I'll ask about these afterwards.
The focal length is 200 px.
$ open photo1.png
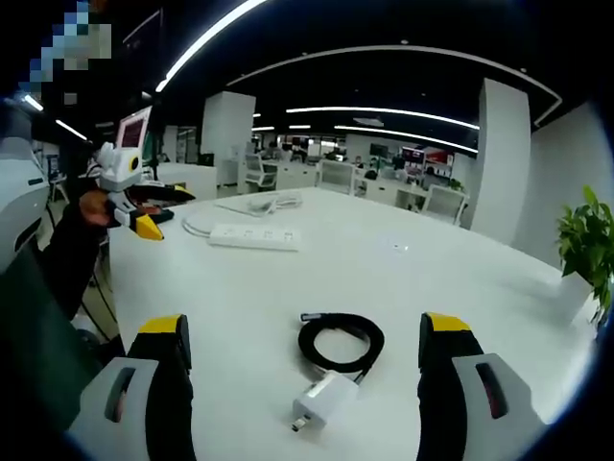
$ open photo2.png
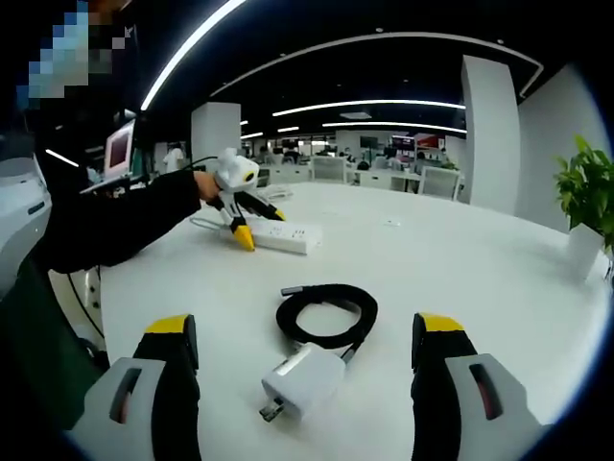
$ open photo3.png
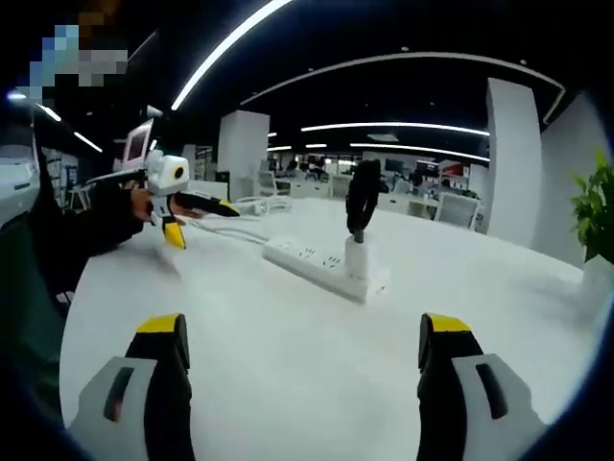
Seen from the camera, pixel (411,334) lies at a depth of 0.180 meters.
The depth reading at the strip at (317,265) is 0.290 meters.
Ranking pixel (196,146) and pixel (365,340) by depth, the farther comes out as pixel (196,146).
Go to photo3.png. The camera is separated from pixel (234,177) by 4.646 meters.
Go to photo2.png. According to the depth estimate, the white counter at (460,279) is 0.262 meters from the camera.
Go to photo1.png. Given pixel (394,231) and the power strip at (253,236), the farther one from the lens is pixel (394,231).
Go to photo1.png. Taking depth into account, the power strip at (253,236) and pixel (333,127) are 5.498 meters apart.
